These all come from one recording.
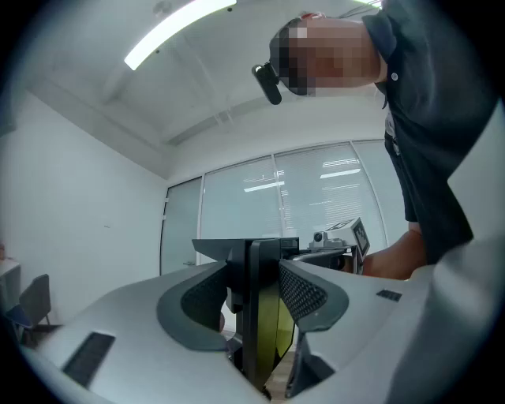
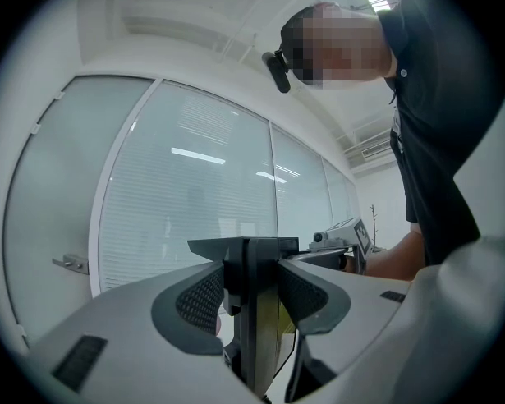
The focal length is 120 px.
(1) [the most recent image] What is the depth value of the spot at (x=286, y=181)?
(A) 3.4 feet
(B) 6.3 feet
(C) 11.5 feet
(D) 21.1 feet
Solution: A
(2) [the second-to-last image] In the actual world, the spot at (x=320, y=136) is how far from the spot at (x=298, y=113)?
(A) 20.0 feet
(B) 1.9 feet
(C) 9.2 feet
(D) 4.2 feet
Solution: B
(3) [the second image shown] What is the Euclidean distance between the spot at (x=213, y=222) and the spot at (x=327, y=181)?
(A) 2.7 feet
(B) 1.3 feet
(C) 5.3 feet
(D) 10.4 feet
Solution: C
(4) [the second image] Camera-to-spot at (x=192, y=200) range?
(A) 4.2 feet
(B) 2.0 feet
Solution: B
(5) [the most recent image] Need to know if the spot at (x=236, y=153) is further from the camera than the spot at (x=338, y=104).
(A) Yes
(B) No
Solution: B
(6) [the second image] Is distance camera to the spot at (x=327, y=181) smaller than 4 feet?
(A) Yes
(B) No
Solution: B
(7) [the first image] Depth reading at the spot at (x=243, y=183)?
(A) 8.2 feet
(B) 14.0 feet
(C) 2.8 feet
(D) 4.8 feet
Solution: D
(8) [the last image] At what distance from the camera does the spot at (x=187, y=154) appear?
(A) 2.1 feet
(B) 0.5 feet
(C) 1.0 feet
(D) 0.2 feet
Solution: A
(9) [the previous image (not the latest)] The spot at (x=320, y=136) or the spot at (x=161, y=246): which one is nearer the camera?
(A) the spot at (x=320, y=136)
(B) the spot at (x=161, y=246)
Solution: A
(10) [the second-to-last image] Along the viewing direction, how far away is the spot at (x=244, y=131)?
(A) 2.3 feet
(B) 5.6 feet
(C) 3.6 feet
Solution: B
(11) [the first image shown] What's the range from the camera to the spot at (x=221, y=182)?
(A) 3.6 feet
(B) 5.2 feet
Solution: B
